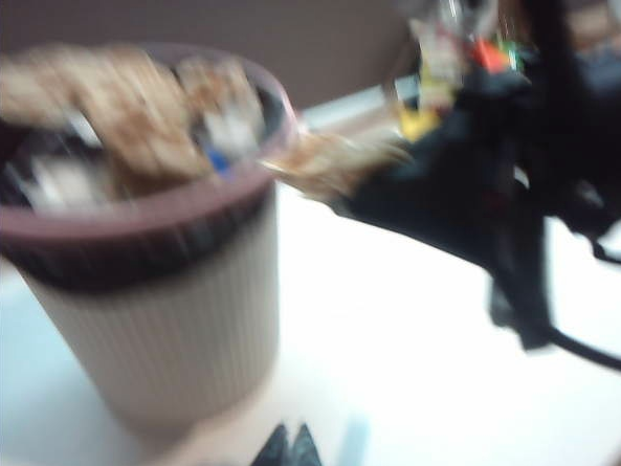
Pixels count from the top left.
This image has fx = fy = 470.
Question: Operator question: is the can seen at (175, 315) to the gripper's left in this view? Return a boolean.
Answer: True

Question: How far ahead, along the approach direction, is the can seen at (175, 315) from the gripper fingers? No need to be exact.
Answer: Approximately 21 cm.

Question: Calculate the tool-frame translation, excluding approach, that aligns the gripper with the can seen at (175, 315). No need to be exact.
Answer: Left: 11 cm and down: 13 cm.

